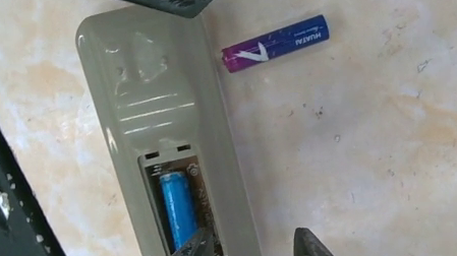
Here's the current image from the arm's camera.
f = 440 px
### So is the blue battery at 174,181 left of the fingers, or right of them?
Left.

### fingertips—the purple battery at 299,36 distance? Don't use digits.
Three inches.

### Depth to the blue battery at 174,181, please. Don't use digits.
Seven inches.

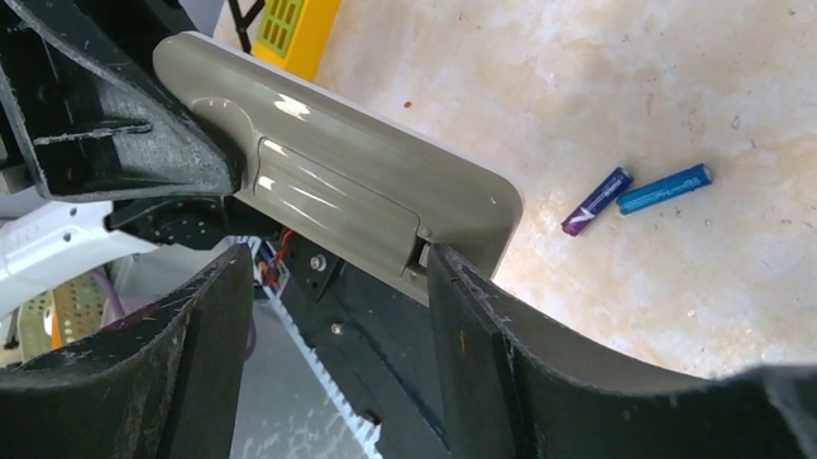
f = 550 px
### So is the purple battery at 617,181 left of the fingers, or right of them?
Right.

### fingertips—the blue battery at 692,178 distance? Don't use digits.
Seven inches.

### Depth to the purple battery at 617,181, please. Don't use digits.
Eleven inches.

